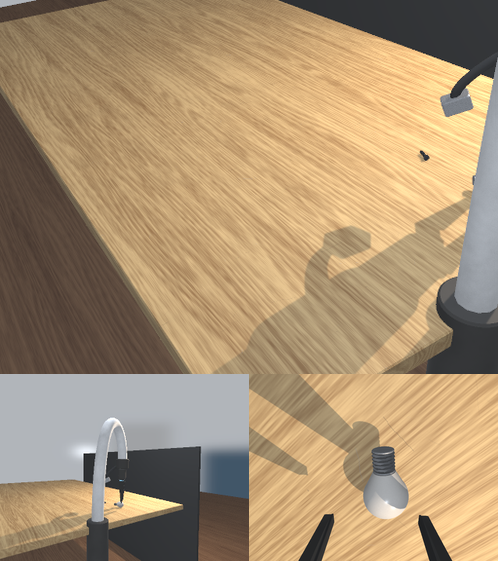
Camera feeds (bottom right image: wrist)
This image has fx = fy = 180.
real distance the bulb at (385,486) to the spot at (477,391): 4 in
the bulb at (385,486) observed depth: 5 in
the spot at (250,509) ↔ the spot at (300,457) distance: 3 in
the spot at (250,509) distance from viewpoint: 7 in
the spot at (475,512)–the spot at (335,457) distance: 6 in
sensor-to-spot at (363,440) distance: 6 in
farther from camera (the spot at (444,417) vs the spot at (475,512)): The spot at (475,512)
